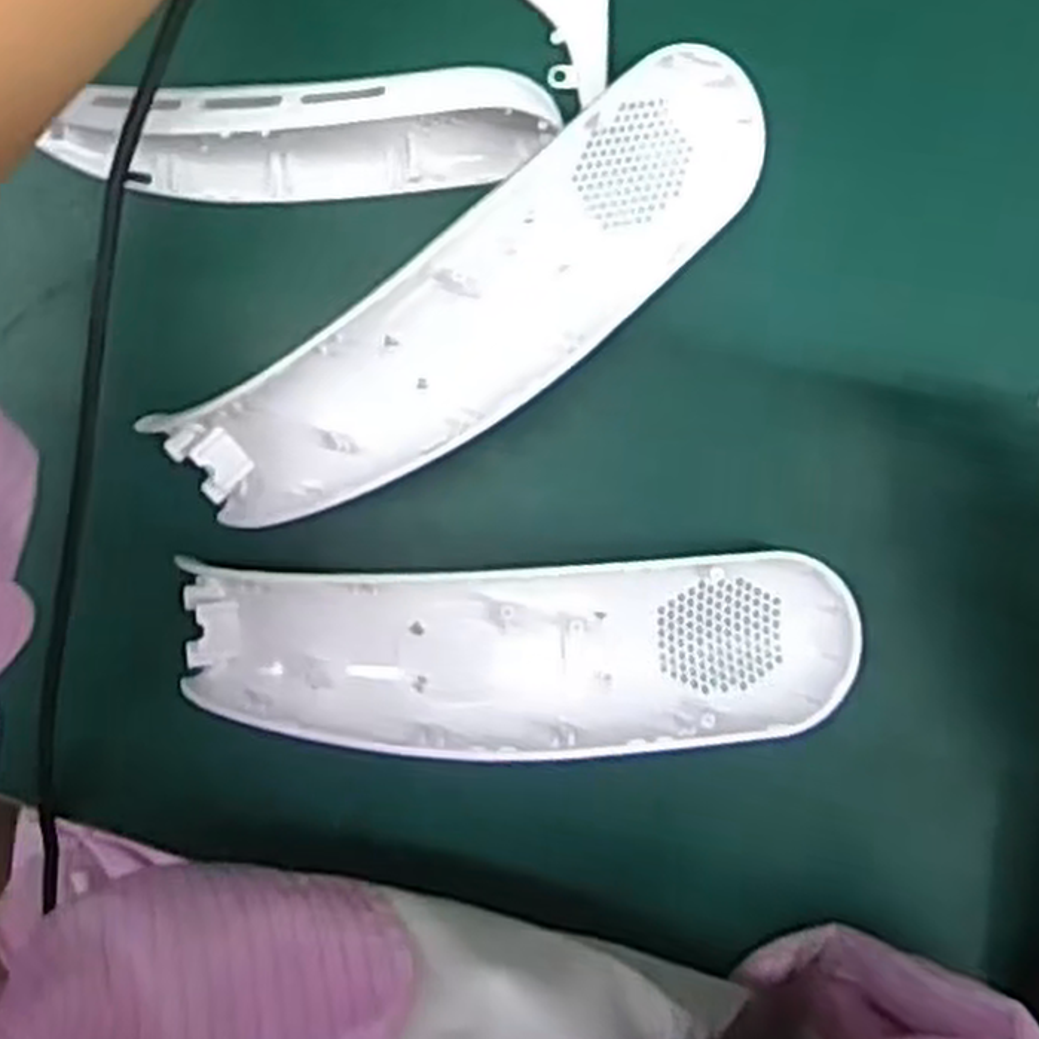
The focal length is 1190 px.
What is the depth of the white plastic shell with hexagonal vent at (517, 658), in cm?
34.4
